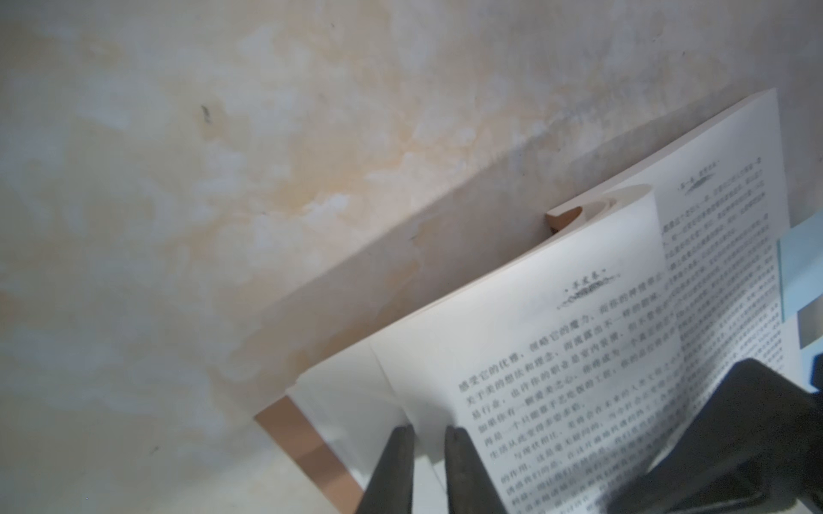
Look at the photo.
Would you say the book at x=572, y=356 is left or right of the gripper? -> Right.
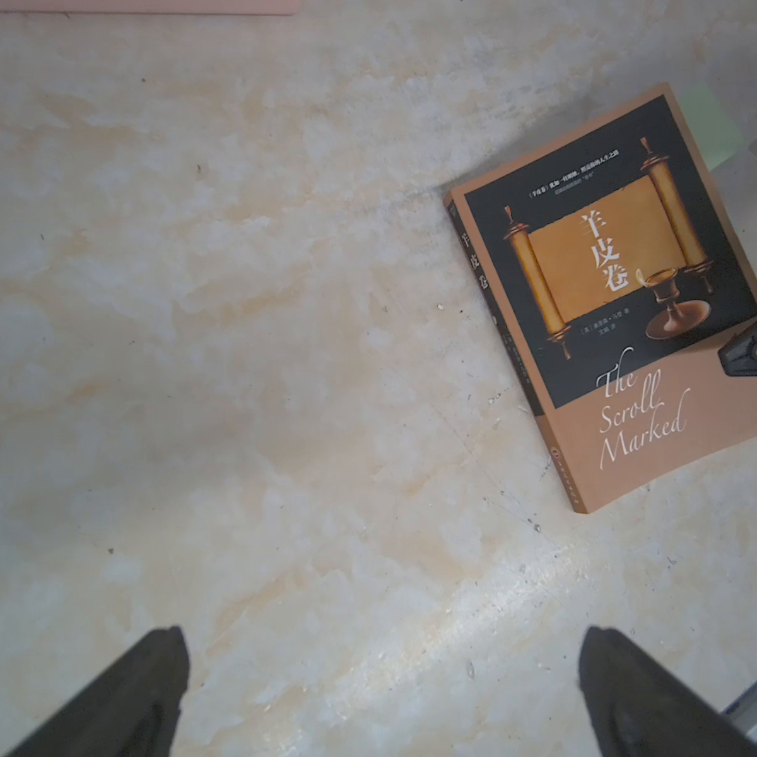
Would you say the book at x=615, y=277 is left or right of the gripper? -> Right.
